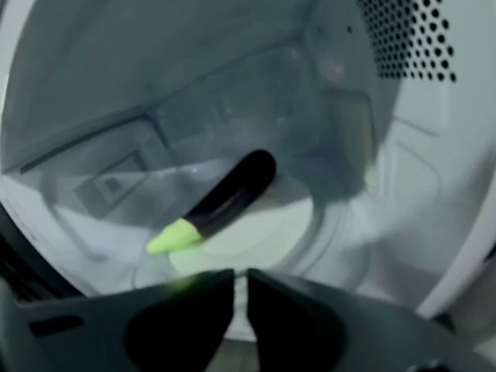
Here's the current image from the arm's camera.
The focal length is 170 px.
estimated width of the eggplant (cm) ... 4
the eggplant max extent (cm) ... 14
